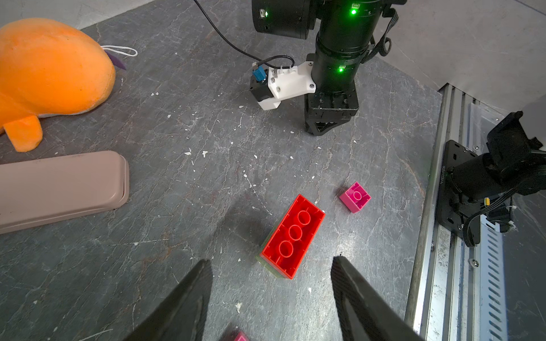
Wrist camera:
Prompt: Is the black base plate at 454,207 left or right of the robot hand? Tell me briefly.
Response: Should be right.

Prompt: Along the gripper's pointing direction, would the black base plate at 454,207 lie beyond a 90 mm advance?
Response: yes

